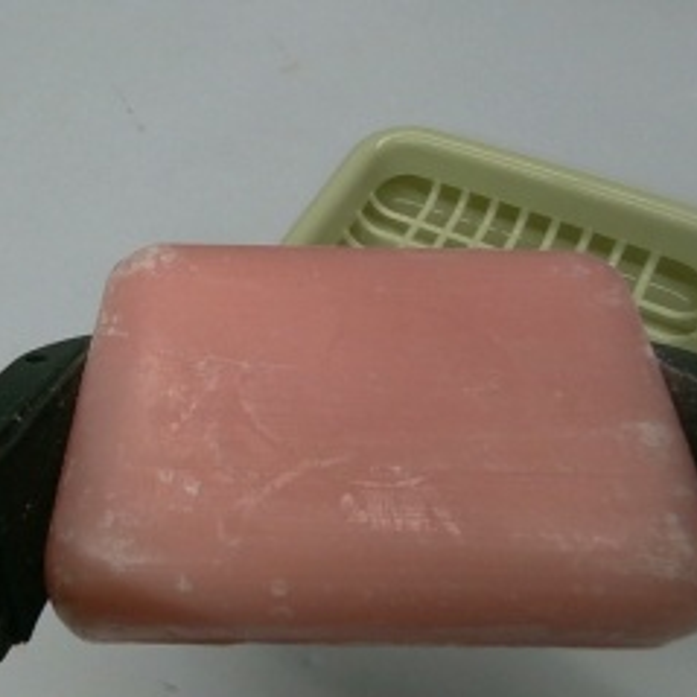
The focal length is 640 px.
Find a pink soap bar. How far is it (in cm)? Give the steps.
Location: (380, 459)
Edges: (72, 441), (688, 449)
Size in the image = sqrt((688 - 72)**2 + (449 - 441)**2) = 616 px
Physical size ~ 7.4 cm
Depth = focal length * physical size / size in the image = 640 * 7.4 / 616 = 7.7 cm
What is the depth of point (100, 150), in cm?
26.6
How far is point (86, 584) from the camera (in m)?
0.066
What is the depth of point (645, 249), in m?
0.184
